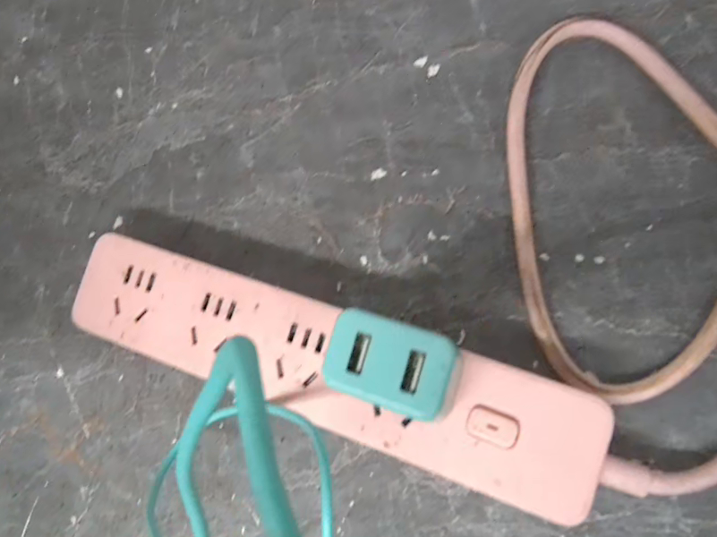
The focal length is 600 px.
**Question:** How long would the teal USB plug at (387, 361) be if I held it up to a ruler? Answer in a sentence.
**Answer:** A ruler laid along the teal USB plug at (387, 361) would read about 4.0 centimeters.

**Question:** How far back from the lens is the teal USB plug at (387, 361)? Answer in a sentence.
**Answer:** In this image, the depth of the teal USB plug at (387, 361) is roughly 18.9 centimeters.

